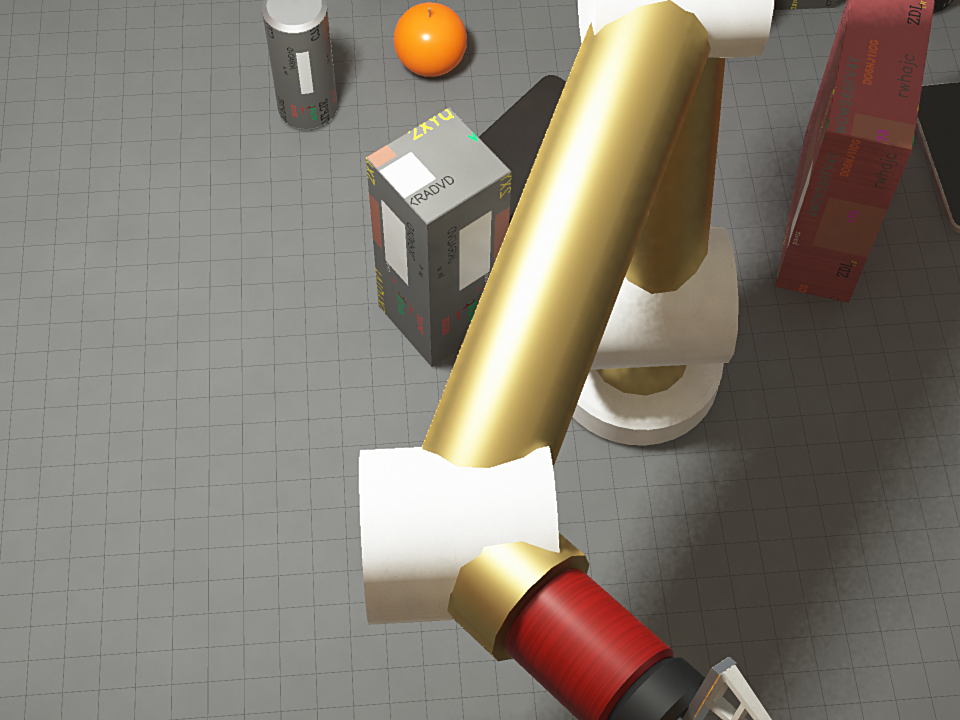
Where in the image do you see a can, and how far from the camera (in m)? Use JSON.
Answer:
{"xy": [301, 61], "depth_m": 1.292}

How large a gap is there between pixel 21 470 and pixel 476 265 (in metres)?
0.39

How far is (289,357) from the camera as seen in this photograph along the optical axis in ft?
4.13

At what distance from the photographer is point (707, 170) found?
1.06m

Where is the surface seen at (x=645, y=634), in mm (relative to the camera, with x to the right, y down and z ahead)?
(91, 151, 853)

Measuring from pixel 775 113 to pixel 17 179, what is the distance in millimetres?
669

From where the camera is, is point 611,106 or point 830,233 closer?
point 611,106

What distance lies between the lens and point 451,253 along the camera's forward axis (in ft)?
3.73

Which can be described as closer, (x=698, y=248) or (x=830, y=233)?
(x=698, y=248)

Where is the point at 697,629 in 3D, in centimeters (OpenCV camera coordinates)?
(16.1, 19.9, 115.0)

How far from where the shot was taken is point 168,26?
4.699 feet

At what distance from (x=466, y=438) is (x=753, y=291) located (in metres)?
0.48

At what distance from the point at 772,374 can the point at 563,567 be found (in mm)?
439

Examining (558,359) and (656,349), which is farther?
(656,349)

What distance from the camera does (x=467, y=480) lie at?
34.76 inches

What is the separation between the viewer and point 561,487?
1.21m

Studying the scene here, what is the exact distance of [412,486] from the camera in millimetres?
881

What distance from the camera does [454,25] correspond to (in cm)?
136.6
